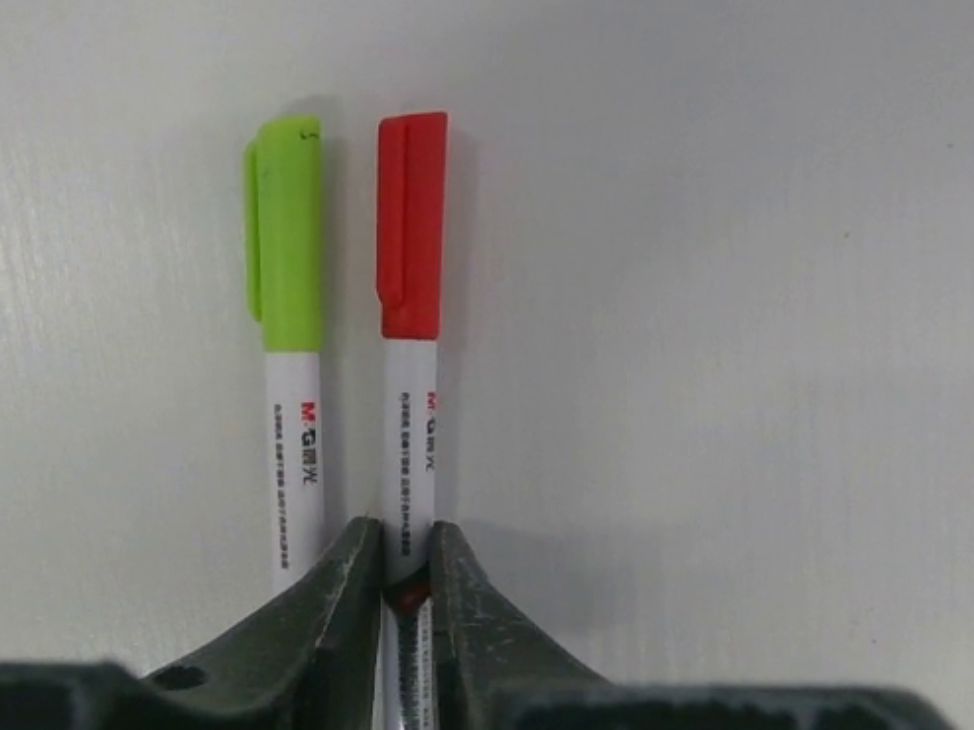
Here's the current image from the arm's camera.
Ignoring sideways offset, the light green cap at 290,243 is ahead of the fingertips along the tool axis by 3.5 cm.
The red cap at 413,233 lies ahead of the gripper tips, along the gripper axis, by 3.6 cm.
The side of the gripper that the light green cap at 290,243 is on is the left.
The side-to-side move that centers the gripper on the red cap at 413,233 is 0.6 cm left.
